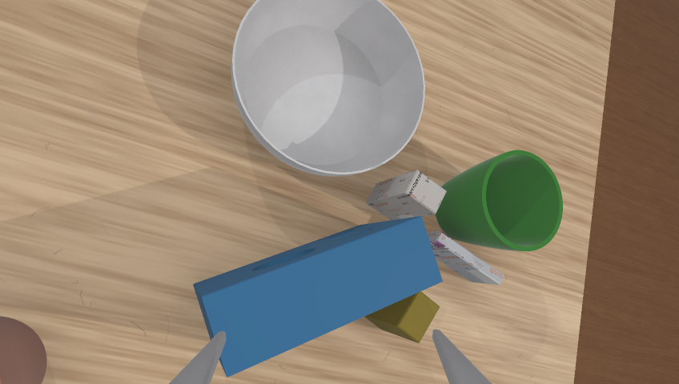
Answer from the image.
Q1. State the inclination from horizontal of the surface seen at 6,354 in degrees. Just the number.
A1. 90

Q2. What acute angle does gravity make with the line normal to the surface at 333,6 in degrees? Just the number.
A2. 71

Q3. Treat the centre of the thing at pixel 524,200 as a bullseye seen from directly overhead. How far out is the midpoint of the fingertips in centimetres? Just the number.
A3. 16.0

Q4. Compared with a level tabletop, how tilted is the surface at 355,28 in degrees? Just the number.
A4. 62

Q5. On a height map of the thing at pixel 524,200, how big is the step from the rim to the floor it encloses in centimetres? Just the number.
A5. 5.8

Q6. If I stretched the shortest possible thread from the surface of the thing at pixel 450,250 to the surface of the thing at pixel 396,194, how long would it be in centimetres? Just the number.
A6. 2.1

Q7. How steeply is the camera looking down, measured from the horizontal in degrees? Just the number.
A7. 68

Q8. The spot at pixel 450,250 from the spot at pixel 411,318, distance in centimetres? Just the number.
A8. 5.9

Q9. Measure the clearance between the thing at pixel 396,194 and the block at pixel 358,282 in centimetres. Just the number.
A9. 1.5

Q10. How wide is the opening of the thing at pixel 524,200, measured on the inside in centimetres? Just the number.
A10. 5.7

